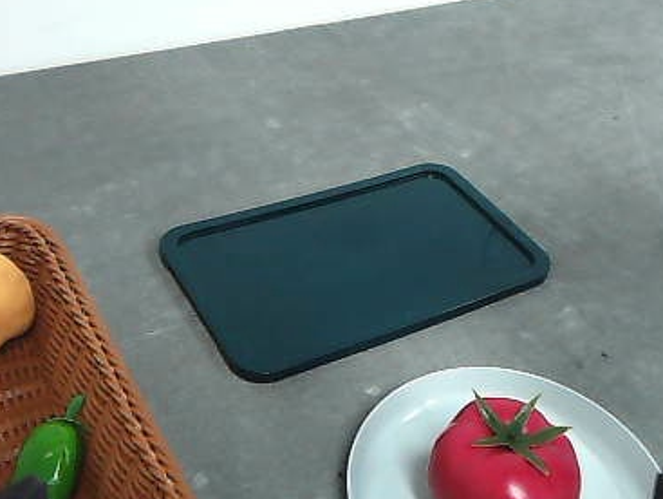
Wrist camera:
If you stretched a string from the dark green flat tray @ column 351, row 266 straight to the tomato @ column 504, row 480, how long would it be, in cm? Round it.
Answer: roughly 24 cm
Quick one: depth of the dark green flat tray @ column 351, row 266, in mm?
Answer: About 610 mm from the camera.
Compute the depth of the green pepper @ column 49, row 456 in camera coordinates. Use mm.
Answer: Depth: 414 mm.
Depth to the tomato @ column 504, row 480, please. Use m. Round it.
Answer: Around 0.40 m.
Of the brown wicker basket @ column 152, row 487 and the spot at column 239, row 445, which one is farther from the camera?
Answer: The spot at column 239, row 445 is the farther one.
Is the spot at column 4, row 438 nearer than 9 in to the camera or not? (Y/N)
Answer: N.
